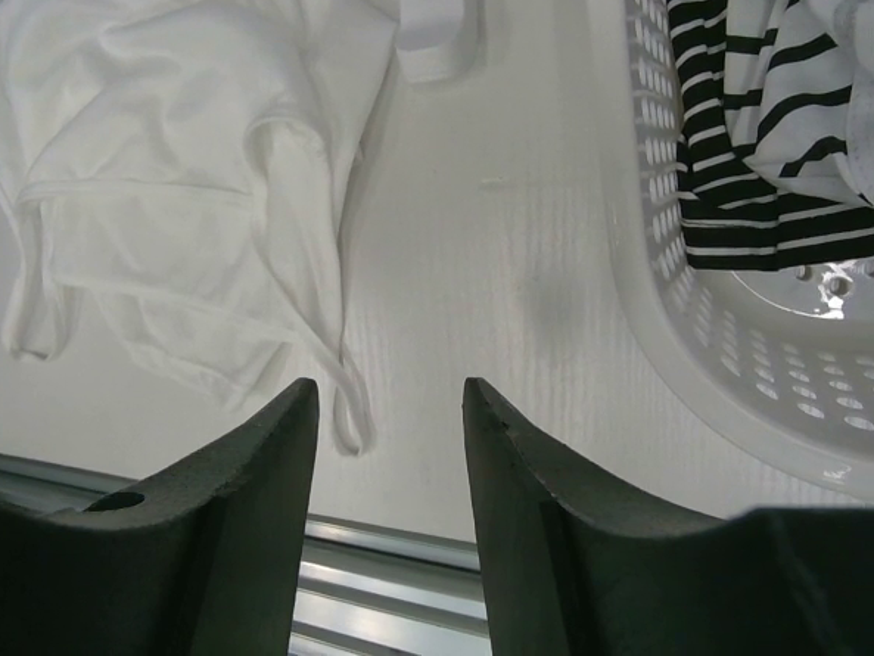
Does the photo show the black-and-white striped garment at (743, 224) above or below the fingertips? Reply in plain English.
The black-and-white striped garment at (743, 224) appears above the fingertips in the photo.

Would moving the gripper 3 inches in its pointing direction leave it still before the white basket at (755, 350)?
Nope

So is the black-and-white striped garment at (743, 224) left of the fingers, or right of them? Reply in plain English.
In this image, the black-and-white striped garment at (743, 224) sits on the gripper's right.

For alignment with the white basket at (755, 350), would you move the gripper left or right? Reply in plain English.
The side of the gripper that the white basket at (755, 350) is on is the right.

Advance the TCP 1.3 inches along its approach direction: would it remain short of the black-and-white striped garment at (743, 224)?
Yep

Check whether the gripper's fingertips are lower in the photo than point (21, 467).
Nope.

